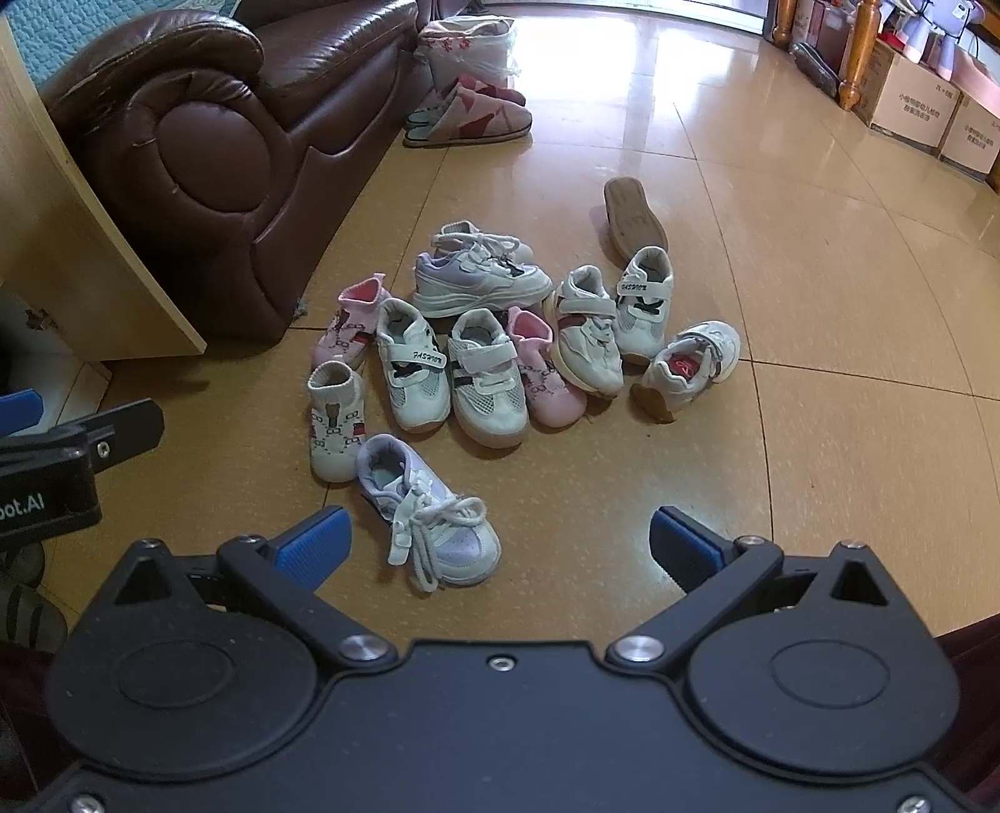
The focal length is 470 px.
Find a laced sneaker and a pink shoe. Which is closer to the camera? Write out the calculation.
Laced sneaker: at (449, 540), depth ≈ 41.9 cm
Pink shoe: at (557, 404), depth ≈ 50.0 cm
Depths: 41.9 < 50.0
Closer to the camera: laced sneaker
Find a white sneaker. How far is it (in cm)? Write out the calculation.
Location: (491, 408)
Edge pixels: (452, 383), (518, 374)
Size in the image = √((518 - 452)² + (383 - 374)²) = 67 px
Actual size ≈ 7.1 cm
Distance = focal length × actual size / size in the image = 470 × 7.1 / 67 = 49.8 cm
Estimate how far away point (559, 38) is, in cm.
120.4
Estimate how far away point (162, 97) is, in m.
0.28
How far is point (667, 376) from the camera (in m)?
0.46
